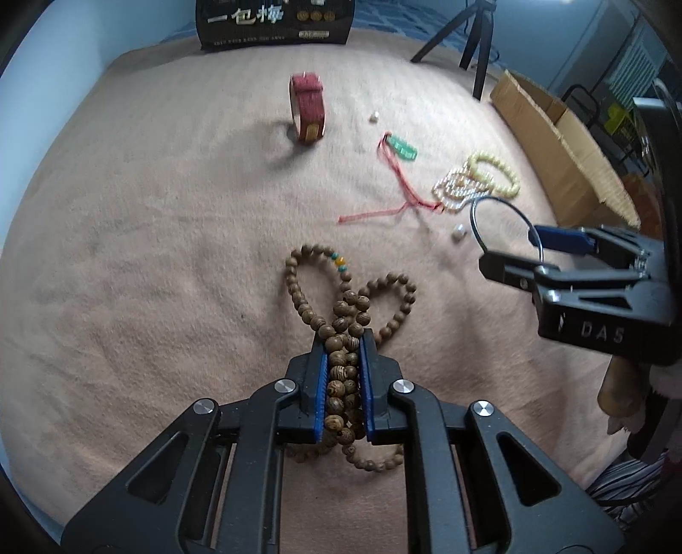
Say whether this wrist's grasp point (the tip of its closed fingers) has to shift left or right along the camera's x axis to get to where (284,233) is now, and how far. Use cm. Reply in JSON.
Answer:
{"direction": "left", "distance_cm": 3.6}

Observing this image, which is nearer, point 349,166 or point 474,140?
point 349,166

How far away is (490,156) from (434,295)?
18.1cm

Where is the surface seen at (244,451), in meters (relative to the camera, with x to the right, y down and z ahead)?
(-0.023, 0.043, 0.048)

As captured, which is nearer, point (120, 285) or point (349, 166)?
point (120, 285)

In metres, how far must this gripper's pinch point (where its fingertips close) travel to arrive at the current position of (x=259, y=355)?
0.047

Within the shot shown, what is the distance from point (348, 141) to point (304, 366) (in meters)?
0.182

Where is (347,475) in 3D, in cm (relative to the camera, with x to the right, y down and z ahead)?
(0.3, 11.4, 11.1)

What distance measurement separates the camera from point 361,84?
249mm

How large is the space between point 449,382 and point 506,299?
7.7 cm

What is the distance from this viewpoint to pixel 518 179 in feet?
0.734

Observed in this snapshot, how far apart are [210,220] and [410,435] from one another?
0.544 feet

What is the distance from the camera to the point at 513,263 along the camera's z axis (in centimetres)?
12.3

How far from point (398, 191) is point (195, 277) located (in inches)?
6.01

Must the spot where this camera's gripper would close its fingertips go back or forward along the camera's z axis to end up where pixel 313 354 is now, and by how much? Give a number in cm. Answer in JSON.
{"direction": "back", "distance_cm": 3.3}

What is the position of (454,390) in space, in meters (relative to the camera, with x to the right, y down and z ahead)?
(0.069, 0.074, 0.137)

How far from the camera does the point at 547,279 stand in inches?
3.68

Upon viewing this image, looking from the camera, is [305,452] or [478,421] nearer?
[478,421]

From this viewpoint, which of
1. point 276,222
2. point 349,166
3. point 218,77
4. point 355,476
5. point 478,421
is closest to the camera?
point 478,421

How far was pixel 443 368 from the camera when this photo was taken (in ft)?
0.465

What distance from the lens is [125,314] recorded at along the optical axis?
127 mm

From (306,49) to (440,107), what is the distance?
8.38 inches

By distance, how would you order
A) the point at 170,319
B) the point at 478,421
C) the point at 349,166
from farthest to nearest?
the point at 349,166 > the point at 170,319 > the point at 478,421

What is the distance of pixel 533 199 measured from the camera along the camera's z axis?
216mm

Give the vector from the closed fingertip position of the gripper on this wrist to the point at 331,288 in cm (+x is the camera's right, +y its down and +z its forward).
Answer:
(-0.6, -2.3, 2.2)

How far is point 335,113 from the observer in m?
0.218

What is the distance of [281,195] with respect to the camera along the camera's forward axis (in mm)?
173
